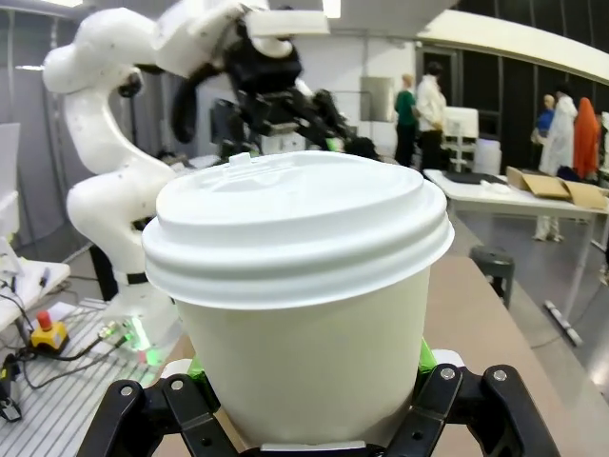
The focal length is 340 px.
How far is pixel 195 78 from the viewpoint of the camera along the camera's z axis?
0.36 meters

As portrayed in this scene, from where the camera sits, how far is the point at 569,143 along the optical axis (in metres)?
2.66

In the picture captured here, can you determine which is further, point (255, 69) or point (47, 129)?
point (47, 129)

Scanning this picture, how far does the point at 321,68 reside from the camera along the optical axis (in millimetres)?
5827

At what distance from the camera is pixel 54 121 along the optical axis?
264.0 centimetres

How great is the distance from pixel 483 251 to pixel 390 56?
16.217 feet

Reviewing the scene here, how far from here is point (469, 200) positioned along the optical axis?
4.565 ft

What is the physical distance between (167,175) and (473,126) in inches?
194.78

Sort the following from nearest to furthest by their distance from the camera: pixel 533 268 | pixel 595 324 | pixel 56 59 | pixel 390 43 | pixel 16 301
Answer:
pixel 56 59 → pixel 16 301 → pixel 595 324 → pixel 533 268 → pixel 390 43

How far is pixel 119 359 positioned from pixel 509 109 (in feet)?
23.58

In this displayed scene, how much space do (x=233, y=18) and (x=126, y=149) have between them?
0.42 meters

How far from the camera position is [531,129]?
223.96 inches

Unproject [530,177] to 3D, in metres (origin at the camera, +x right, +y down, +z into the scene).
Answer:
(1.133, -0.293, 1.470)

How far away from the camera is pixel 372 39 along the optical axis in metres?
5.53

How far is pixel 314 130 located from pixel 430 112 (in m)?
3.85

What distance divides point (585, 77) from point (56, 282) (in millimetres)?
8391

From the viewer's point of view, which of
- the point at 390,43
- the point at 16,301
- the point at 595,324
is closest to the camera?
the point at 16,301

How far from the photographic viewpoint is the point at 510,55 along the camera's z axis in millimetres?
5192

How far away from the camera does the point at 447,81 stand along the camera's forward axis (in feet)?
18.62

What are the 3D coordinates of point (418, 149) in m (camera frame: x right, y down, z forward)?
(1.497, -1.135, 4.326)

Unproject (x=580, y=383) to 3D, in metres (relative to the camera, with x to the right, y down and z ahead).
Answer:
(1.475, 0.787, 1.300)

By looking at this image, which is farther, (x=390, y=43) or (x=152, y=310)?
(x=390, y=43)

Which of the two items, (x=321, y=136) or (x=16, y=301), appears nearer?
(x=321, y=136)
